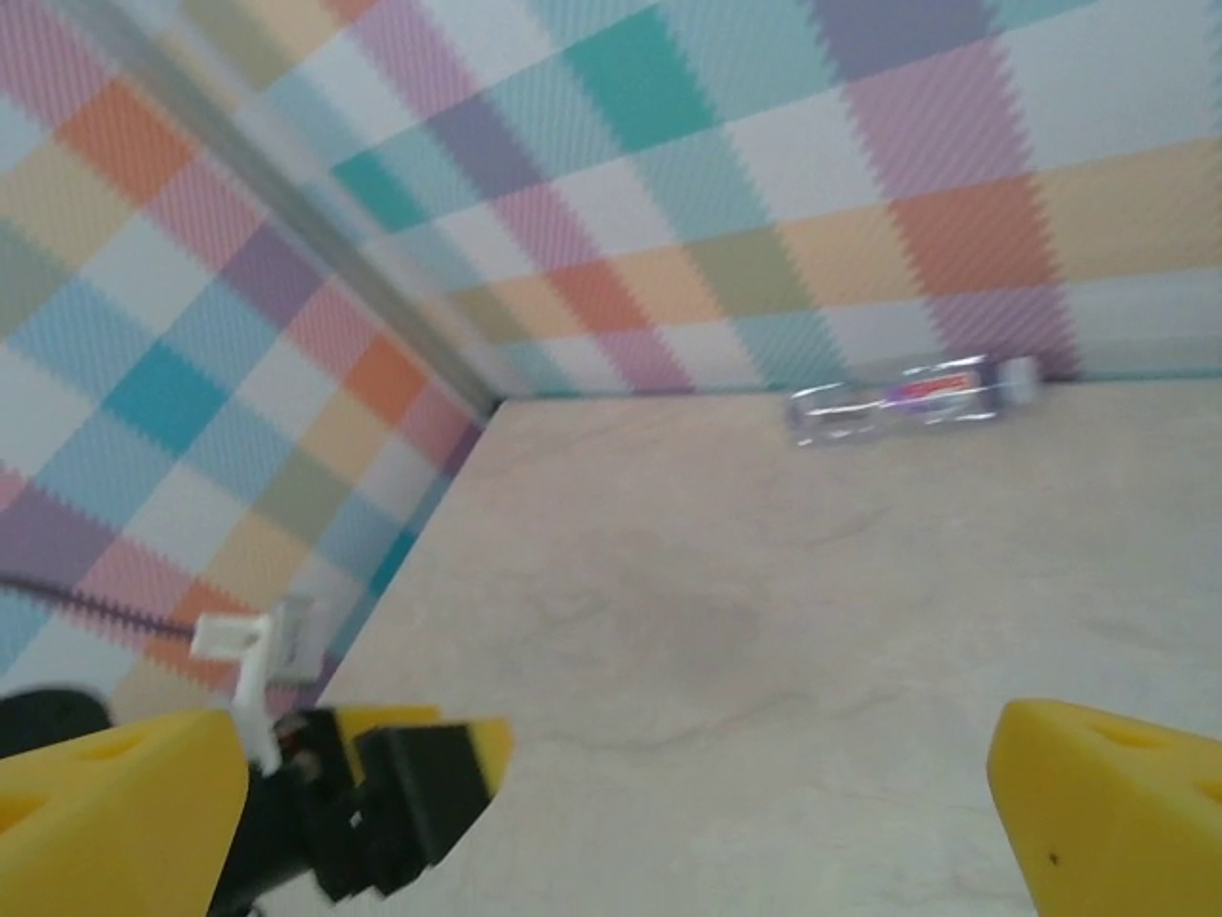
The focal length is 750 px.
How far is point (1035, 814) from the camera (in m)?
0.085
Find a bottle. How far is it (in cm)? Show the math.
Position in the image: (969, 390)
Edges: (787, 417), (1040, 379)
Apparent size = √((1040 - 787)² + (417 - 379)²) = 256 px
True size ≈ 18.4 cm
Depth = focal length · true size / apparent size = 750 · 18.4 / 256 = 53.9 cm
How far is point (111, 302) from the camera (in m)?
0.702
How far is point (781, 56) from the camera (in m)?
0.448
